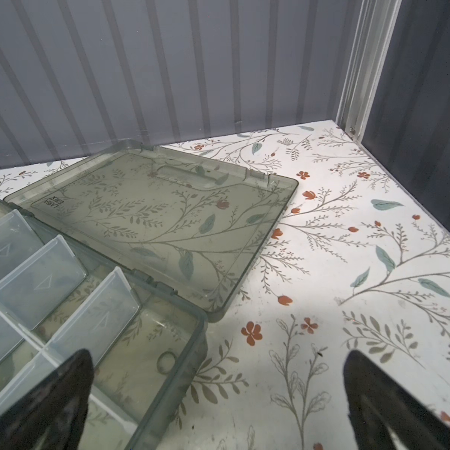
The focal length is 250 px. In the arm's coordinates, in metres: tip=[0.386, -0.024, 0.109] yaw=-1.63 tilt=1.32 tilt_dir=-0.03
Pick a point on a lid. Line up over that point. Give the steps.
Lid: at (180, 214)
Spot straight below the gripper: (229, 431)
Offset right in the picture ~ -0.052 m
Offset up in the picture ~ 0.197 m
Picture right, in the arm's axes = (cos(yaw), sin(yaw)) = (cos(-1.63), sin(-1.63)) = (-0.059, -0.998)
Picture up, in the arm's axes = (-sin(yaw), cos(yaw)) = (0.998, -0.059)
Move = offset right * picture right + offset up * picture up = -0.052 * (-0.059, -0.998) + 0.197 * (0.998, -0.059) = (0.200, 0.040) m
Goal = tip + move = (0.386, -0.024) + (0.200, 0.040) = (0.586, 0.016) m
Length of the move = sqrt(0.200**2 + 0.040**2) = 0.204 m
Lined up already (within 0.02 m)? 0.204 >= 0.02, so no
